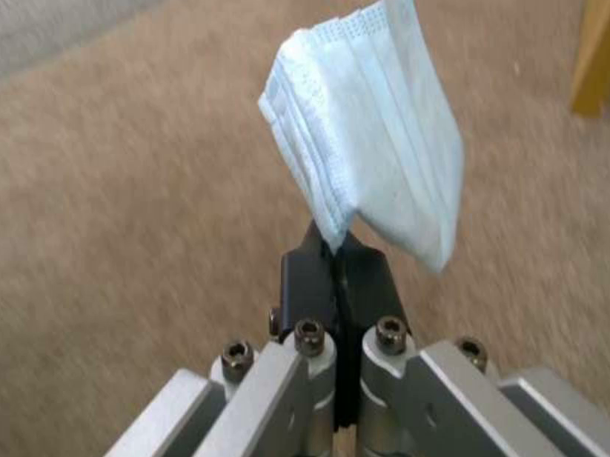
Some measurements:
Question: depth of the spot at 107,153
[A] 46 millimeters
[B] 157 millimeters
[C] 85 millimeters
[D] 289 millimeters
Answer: [D]

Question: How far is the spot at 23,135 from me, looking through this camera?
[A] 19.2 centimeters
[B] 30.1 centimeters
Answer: [B]

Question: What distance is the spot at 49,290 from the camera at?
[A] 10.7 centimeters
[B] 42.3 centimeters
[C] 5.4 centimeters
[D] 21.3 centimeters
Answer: [D]

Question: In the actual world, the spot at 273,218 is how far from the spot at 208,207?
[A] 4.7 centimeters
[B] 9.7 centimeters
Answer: [A]

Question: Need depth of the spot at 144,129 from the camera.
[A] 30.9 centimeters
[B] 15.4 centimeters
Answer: [A]

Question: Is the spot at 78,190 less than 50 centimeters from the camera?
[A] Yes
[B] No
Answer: [A]

